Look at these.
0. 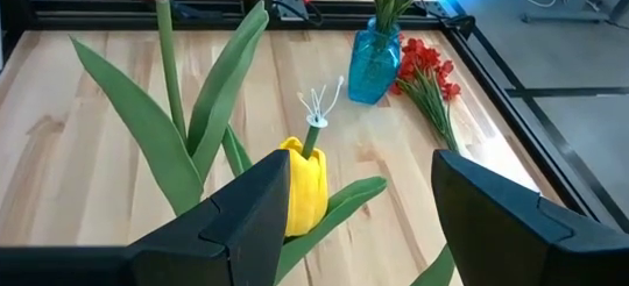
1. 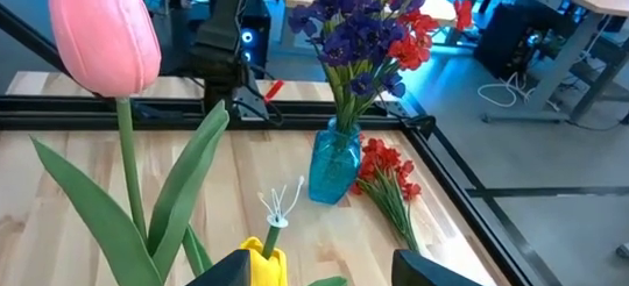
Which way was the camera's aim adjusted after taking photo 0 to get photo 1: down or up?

up

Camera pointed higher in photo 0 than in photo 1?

no

